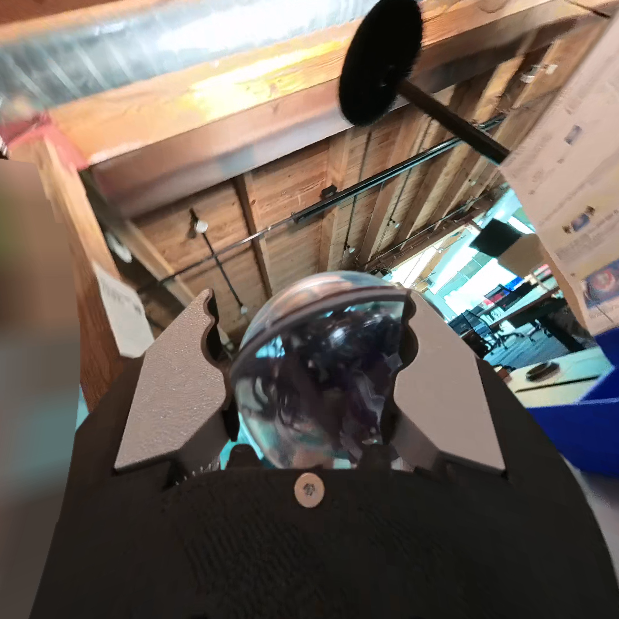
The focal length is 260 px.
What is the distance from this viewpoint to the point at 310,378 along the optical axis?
15.8cm

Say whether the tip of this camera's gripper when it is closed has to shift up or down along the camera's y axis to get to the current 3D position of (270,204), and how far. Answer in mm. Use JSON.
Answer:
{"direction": "up", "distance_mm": 1360}

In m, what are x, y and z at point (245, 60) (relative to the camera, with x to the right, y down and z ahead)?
(-0.390, -1.523, 1.590)

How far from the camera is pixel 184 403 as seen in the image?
70 mm

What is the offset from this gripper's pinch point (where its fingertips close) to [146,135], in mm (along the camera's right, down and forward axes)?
(-1004, -1057, 1444)

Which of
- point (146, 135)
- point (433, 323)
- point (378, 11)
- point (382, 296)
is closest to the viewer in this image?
point (433, 323)

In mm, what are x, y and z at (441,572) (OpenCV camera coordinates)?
(20, 41, 40)

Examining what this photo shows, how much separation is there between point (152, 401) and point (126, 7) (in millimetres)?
1805

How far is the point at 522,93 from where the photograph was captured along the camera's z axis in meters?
4.202

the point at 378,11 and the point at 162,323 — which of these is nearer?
the point at 378,11

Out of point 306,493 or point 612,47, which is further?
point 612,47

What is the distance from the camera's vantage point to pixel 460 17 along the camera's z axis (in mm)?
2184

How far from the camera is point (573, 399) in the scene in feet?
1.699

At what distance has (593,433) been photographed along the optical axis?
11.83 inches

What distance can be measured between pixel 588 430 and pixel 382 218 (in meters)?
5.130

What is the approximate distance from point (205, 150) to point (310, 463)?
2.114 metres

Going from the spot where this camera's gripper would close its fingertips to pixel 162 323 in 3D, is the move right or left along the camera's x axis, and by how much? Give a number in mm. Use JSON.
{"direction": "left", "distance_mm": 2312}

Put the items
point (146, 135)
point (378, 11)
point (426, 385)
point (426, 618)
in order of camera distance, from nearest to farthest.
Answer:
point (426, 618) < point (426, 385) < point (378, 11) < point (146, 135)

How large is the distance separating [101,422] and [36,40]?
68.97 inches

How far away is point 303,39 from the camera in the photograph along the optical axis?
167.8 cm

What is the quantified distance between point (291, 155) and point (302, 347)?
3345 millimetres

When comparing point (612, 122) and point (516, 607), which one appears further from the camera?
point (612, 122)

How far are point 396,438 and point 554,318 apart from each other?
3.054 m

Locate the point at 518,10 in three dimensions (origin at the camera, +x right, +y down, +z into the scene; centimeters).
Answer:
(197.2, -282.1, 245.0)

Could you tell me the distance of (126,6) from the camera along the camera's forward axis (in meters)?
1.097

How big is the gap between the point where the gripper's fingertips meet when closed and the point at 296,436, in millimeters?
93

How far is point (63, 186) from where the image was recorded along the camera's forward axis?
121.9 cm
